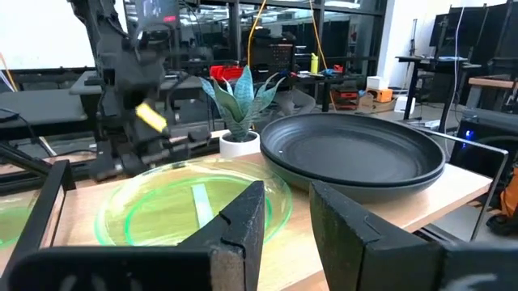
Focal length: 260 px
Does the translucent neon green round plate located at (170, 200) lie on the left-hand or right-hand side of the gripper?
Left

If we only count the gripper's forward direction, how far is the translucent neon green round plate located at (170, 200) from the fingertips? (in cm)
11.9 cm

